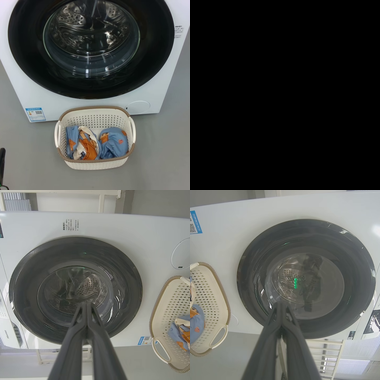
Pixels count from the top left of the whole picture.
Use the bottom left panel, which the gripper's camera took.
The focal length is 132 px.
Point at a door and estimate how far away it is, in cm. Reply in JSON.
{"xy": [25, 277], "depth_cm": 41.0}
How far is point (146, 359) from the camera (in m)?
0.839
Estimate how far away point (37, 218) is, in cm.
35.4
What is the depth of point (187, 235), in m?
0.407
